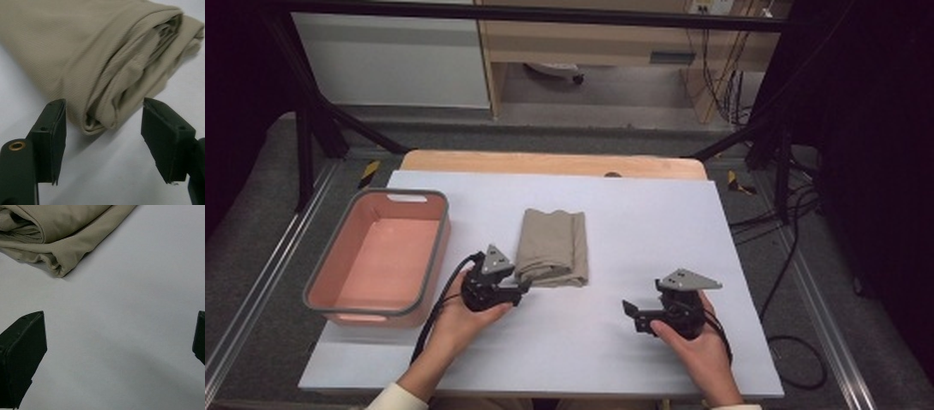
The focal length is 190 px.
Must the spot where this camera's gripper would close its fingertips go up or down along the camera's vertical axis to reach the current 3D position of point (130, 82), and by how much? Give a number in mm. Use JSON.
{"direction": "up", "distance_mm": 20}

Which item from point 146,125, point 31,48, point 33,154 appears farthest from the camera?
point 31,48

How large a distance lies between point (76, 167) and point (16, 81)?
0.085 metres

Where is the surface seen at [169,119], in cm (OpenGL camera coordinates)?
(2.7, -0.7, -7.9)

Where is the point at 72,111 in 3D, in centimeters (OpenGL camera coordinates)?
(-1.8, -0.5, -10.7)

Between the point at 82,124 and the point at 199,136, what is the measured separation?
8.3 centimetres

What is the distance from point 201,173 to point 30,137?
0.061m

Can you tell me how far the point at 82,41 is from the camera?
0.118m

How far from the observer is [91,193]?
0.109m

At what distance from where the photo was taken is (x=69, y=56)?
0.114 metres

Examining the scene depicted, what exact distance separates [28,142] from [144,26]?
0.288 ft

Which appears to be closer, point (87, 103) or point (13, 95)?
point (87, 103)

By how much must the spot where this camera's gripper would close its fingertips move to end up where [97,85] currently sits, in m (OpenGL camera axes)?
(-0.002, 0.017, 0.010)

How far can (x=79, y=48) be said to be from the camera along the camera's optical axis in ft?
0.367

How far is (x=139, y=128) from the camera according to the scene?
13.3 centimetres

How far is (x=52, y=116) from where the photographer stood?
0.076 metres

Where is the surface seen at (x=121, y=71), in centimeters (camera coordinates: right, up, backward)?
(1.1, 1.8, -10.9)

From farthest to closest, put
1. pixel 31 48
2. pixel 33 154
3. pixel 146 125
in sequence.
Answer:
pixel 31 48
pixel 146 125
pixel 33 154

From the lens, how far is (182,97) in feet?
0.493

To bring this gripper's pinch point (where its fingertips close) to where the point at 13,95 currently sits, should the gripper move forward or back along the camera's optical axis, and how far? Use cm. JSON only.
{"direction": "forward", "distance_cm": 2.5}

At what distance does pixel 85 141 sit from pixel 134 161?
34 mm

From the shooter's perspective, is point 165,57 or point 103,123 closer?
point 103,123

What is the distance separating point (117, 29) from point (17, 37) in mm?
76

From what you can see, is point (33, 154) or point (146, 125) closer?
point (33, 154)

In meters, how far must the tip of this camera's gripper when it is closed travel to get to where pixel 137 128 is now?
0.033

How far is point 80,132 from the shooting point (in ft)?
0.419

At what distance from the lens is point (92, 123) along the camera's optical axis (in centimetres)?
11.5
